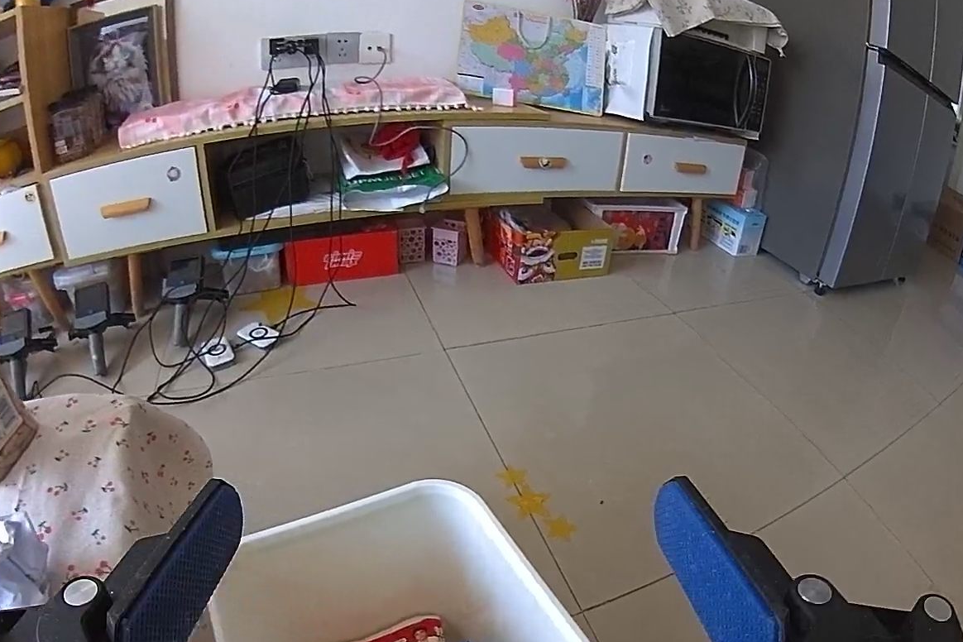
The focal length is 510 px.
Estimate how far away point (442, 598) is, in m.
0.461
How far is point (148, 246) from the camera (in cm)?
98.2
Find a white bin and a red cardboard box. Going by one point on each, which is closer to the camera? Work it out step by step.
White bin: at (319, 582), depth ≈ 38.5 cm
Red cardboard box: at (342, 256), depth ≈ 120.3 cm
Compare the depths: 38.5 < 120.3
Closer: white bin
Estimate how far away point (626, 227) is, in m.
1.383
